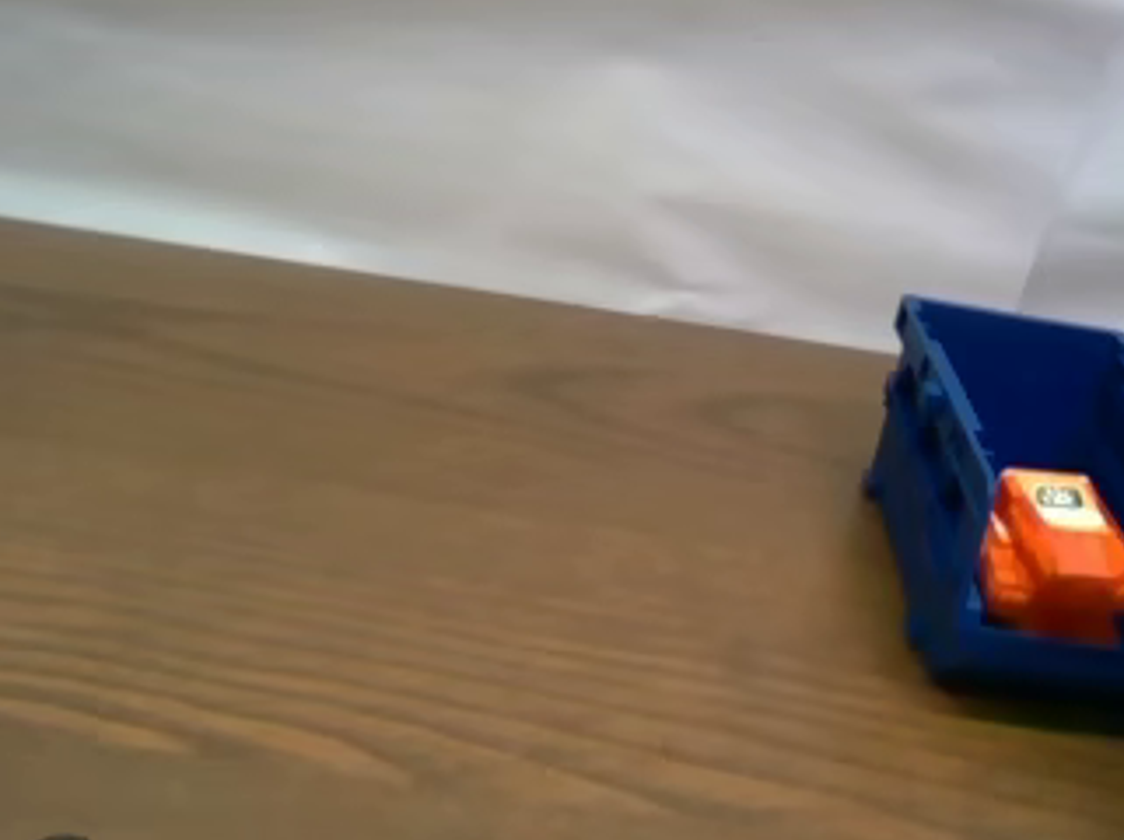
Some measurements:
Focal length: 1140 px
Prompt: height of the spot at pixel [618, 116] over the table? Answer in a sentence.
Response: It's 104 millimetres up.

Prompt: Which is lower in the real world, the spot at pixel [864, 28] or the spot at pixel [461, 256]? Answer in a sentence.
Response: The spot at pixel [461, 256] is lower.

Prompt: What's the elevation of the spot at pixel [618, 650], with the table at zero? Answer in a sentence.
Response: It's 0 millimetres up.

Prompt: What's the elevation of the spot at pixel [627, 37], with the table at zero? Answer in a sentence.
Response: Its height is 142 millimetres.

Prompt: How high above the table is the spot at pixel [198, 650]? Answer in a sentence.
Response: Its height is 0 millimetres.

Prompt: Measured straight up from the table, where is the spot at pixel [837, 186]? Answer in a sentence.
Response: It's 88 millimetres up.

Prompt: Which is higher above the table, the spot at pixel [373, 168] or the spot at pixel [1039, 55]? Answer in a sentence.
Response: The spot at pixel [1039, 55] is higher.

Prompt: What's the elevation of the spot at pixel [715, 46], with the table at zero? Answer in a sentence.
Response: It's 145 millimetres up.

